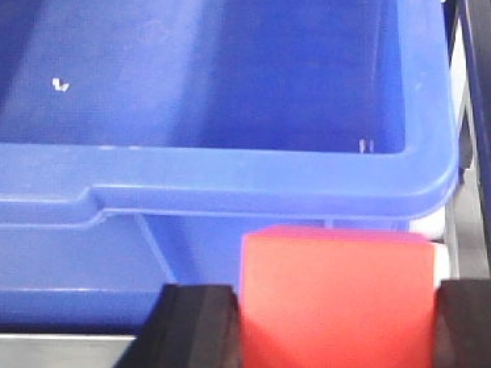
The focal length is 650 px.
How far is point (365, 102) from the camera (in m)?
0.444
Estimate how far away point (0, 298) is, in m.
0.313
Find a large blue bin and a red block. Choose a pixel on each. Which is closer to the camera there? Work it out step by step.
Large blue bin: at (178, 53), depth ≈ 47.3 cm
Red block: at (336, 302), depth ≈ 10.6 cm
Compare the depths: 10.6 < 47.3
Closer: red block
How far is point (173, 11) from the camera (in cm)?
49.9
